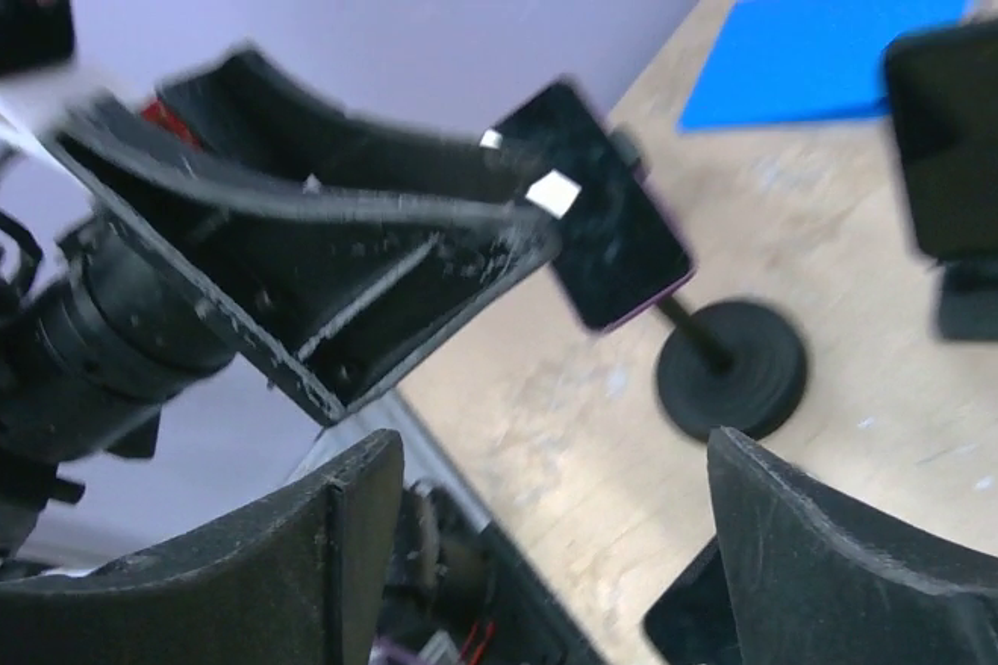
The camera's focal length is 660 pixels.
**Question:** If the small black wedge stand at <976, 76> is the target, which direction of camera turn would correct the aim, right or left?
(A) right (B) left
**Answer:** A

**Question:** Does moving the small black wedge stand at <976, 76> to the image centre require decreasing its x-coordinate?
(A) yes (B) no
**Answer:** A

